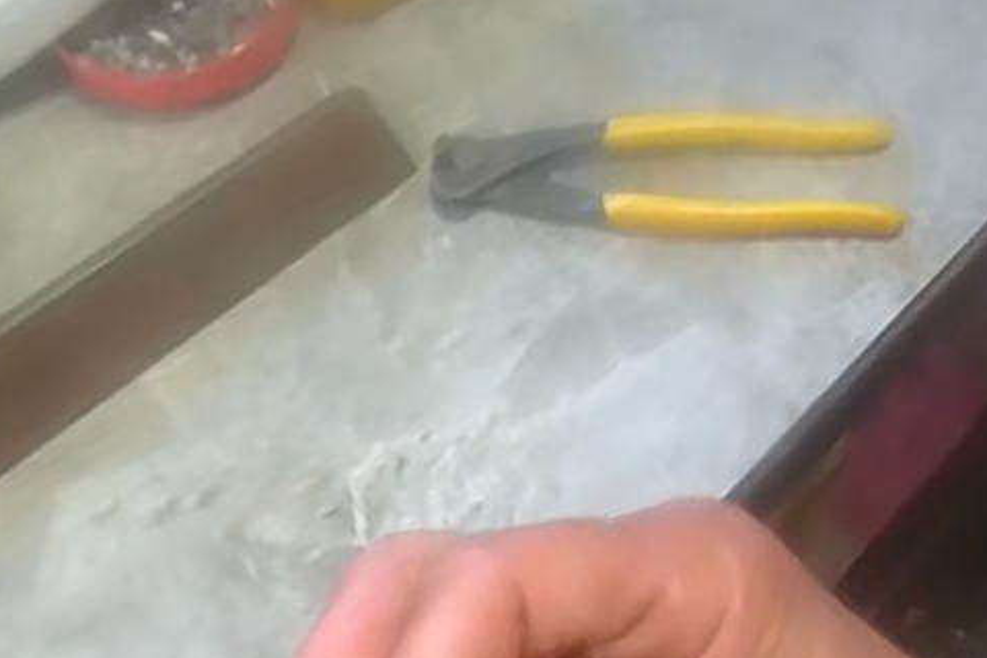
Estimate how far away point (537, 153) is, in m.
0.476
